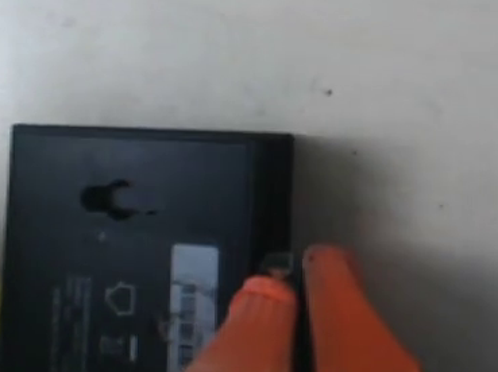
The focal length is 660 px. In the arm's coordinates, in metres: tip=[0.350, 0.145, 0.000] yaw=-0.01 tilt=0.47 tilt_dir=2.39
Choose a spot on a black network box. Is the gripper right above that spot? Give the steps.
Black network box: pixel (139, 231)
Spot straight below the gripper: (329, 275)
Error right in the image: about -0.026 m
Error up in the image: about 0.013 m
Image right, in the arm's axes = (cos(yaw), sin(yaw)) = (cos(-0.01), sin(-0.01)) = (1.000, -0.010)
Image up, in the arm's axes = (-sin(yaw), cos(yaw)) = (0.010, 1.000)
Move = error right * image right + error up * image up = -0.026 * (1.000, -0.010) + 0.013 * (0.010, 1.000) = (-0.026, 0.013) m
New position = tip + move = (0.350, 0.145) + (-0.026, 0.013) = (0.324, 0.158) m
Length of the move = sqrt((-0.026)^2 + 0.013^2) = 0.029 m
Lined up (within 0.02 m)? 0.029 >= 0.02, so no
